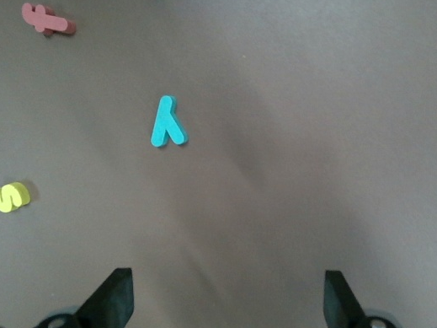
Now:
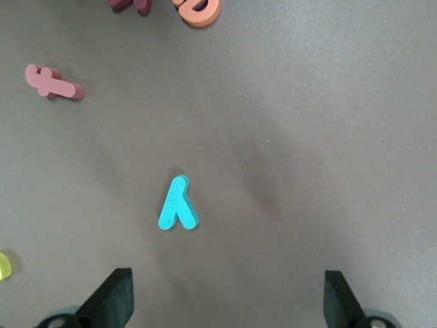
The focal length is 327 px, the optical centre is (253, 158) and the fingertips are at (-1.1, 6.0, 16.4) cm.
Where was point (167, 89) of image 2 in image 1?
[149, 17]
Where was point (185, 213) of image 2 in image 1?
[174, 129]
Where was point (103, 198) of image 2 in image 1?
[101, 123]
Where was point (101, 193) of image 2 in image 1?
[99, 119]
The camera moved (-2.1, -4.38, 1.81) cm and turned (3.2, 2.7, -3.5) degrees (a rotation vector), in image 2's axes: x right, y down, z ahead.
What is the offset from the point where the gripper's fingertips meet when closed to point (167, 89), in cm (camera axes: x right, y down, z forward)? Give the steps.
Match in image 1: (149, 17)
Lens distortion: small
Without the rotation = (149, 17) rotated by (-3.2, -2.7, 3.5) degrees = (143, 30)
Disparity in y = 30 - 89 = -59 px
Pixels from centre = 30 - 158 = -128 px
Depth = (focal length × move down - pixels from centre × move ahead) / disparity = (327 × (-4.38) - (-128) × 1.81) / (-59) = (-1432.26 - (-231.68)) / (-59) = -1200.58 / (-59) = 20.3 cm
Right of the camera = (x - centre x) × depth / focal length = (167 - 253) × 20.3 / 327 = -5.3 cm
Down from the camera = (y - centre y) × depth / focal length = (89 - 158) × 20.3 / 327 = -4.3 cm
Offset = (right, down, depth) - fingertips = (-5.3, -4.3, 20.3) - (-1.1, 6.0, 16.4) = (-4.2, -10.3, 3.9) cm
Between the fingers? no
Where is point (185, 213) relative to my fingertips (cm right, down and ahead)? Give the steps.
Match in image 1: (174, 129)
Lens distortion: small
Without the rotation = (174, 129) rotated by (-3.2, -2.7, 3.5) degrees = (159, 142)
Disparity in y = 142 - 213 = -71 px
Pixels from centre = 142 - 158 = -16 px
Depth = (focal length × move down - pixels from centre × move ahead) / disparity = (327 × (-4.38) - (-16) × 1.81) / (-71) = (-1432.26 - (-28.96)) / (-71) = -1403.3 / (-71) = 19.8 cm
Right of the camera = (x - centre x) × depth / focal length = (185 - 253) × 19.8 / 327 = -4.1 cm
Down from the camera = (y - centre y) × depth / focal length = (213 - 158) × 19.8 / 327 = 3.3 cm
Offset = (right, down, depth) - fingertips = (-4.1, 3.3, 19.8) - (-1.1, 6.0, 16.4) = (-3.0, -2.7, 3.4) cm
Between the fingers? no
